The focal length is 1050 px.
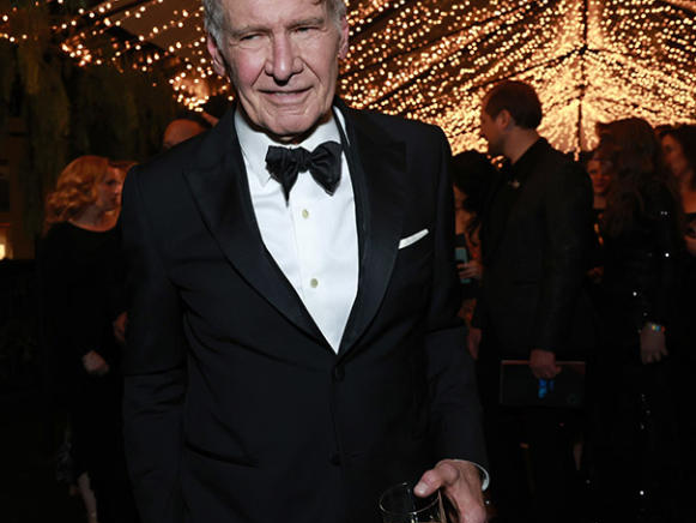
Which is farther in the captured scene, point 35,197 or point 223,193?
point 35,197

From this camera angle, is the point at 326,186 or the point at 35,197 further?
the point at 35,197

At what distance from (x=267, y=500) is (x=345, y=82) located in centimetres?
959

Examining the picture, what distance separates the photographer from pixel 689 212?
5293 millimetres

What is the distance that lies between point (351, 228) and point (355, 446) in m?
0.40

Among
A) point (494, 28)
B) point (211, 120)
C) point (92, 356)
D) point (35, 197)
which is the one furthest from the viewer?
point (494, 28)

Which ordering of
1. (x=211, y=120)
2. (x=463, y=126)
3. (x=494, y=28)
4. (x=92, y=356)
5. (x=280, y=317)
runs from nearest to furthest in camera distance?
(x=280, y=317) → (x=92, y=356) → (x=211, y=120) → (x=494, y=28) → (x=463, y=126)

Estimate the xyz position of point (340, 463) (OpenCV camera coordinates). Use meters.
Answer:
(-0.01, 0.35, 1.80)

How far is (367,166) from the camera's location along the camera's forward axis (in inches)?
75.9

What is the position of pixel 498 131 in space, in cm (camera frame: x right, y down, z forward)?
(64, -55, 447)

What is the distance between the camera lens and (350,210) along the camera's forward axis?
195 centimetres

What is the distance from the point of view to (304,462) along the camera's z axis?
5.96 feet

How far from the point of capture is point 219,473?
6.09 ft

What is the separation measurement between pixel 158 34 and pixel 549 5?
15.1ft

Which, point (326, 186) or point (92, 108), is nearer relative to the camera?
point (326, 186)

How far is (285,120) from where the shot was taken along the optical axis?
6.23ft

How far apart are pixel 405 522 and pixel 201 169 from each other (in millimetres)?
735

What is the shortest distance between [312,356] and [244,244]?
0.76ft

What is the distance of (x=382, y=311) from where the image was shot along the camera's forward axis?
1.84 metres

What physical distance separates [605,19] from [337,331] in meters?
10.4

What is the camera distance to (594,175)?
570 centimetres

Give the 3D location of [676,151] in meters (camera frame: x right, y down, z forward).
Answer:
(1.65, -0.55, 5.37)

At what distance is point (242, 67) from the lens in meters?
1.88
